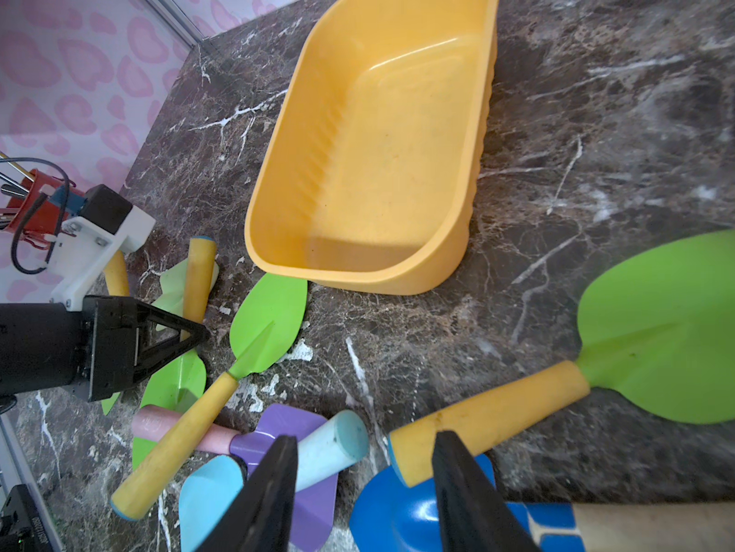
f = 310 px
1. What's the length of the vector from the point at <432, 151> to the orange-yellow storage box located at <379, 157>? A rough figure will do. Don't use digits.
Five centimetres
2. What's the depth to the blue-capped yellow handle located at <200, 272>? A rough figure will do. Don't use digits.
Thirty centimetres
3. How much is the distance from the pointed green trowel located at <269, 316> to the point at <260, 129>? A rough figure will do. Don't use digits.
Twenty-five centimetres
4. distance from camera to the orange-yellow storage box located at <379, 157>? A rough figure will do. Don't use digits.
Twenty-seven centimetres
